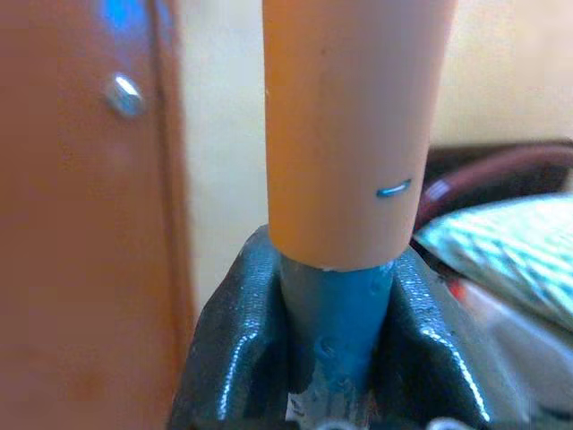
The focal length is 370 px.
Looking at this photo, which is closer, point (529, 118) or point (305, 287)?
point (305, 287)

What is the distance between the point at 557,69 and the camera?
0.888 m

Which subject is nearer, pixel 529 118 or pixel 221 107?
pixel 221 107

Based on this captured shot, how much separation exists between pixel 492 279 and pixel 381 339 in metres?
0.635

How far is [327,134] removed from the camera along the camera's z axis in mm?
61

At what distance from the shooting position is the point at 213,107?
62.9 centimetres

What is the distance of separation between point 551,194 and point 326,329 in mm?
1012

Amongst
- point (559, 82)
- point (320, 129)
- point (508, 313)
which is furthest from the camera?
point (559, 82)

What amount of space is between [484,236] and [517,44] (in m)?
0.514

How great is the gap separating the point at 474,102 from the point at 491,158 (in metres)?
0.142

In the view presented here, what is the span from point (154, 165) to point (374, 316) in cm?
61.5

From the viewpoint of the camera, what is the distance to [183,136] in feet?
2.049

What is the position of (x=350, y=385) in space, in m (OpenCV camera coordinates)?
(0.012, 0.032, 0.069)

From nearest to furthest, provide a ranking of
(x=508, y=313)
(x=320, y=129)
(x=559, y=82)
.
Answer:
(x=320, y=129) → (x=508, y=313) → (x=559, y=82)

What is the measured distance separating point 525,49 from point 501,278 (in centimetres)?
59.2

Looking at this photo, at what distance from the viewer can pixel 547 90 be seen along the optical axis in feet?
2.981

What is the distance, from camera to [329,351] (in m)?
0.067

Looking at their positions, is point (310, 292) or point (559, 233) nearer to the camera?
point (310, 292)

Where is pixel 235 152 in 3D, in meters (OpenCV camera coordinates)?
(-0.102, -0.119, 0.684)

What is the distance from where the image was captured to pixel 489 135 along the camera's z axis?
3.056 feet

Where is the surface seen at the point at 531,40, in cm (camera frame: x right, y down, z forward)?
(56.2, -41.0, 84.2)

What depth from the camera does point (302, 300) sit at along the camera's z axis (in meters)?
0.063

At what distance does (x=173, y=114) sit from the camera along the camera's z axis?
1.969 feet
